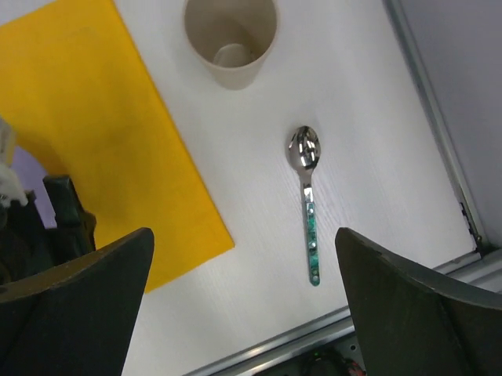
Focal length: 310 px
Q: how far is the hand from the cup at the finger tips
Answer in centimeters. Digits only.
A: 30.4
